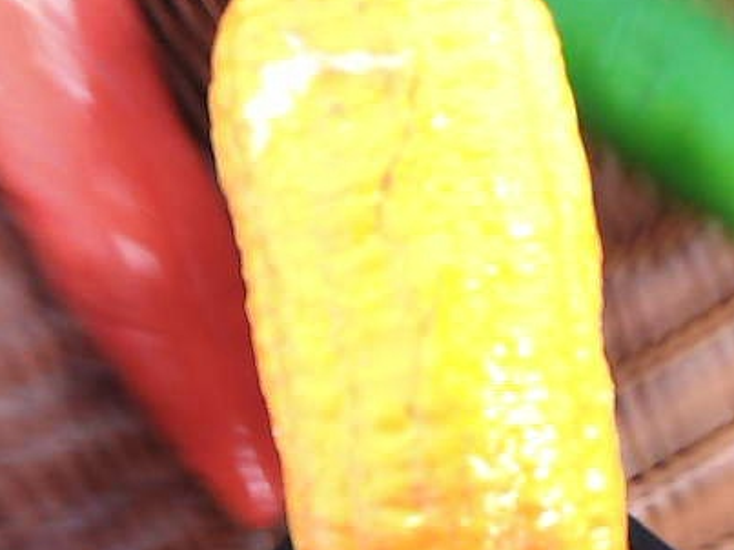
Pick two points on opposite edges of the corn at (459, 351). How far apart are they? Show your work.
Physical size ≈ 3.7 cm
Opposite edges: (267, 389), (599, 324)
Size in the image = √((599 - 267)² + (389 - 324)²) = 338 px
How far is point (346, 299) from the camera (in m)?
0.082
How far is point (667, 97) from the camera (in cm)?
14.4
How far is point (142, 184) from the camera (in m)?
0.140
